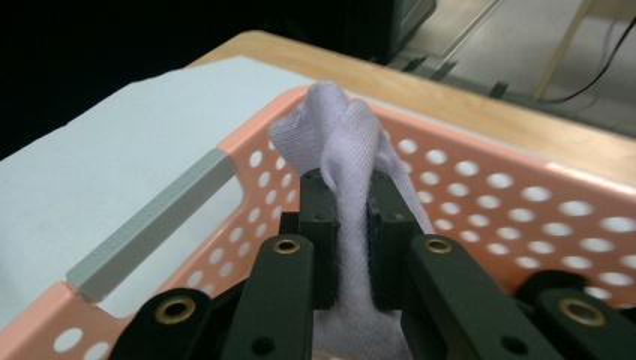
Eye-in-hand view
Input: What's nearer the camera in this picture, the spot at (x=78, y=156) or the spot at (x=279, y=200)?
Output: the spot at (x=279, y=200)
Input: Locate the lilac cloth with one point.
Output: (x=341, y=150)
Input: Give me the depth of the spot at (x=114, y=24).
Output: approximately 927 millimetres
